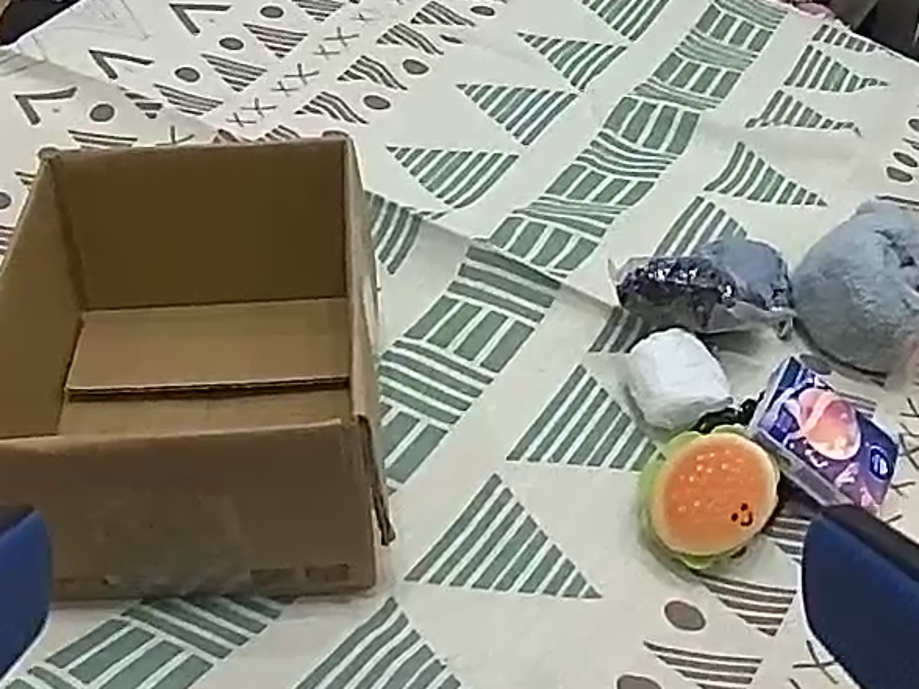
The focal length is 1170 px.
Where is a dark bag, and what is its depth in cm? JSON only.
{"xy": [693, 283], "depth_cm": 53.1}
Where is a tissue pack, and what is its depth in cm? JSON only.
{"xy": [829, 427], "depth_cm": 49.1}
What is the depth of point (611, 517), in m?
0.487
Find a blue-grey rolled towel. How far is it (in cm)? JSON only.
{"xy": [876, 278], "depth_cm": 53.8}
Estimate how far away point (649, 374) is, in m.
0.522
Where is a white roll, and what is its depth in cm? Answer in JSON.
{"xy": [672, 372], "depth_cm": 51.8}
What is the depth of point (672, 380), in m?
0.516
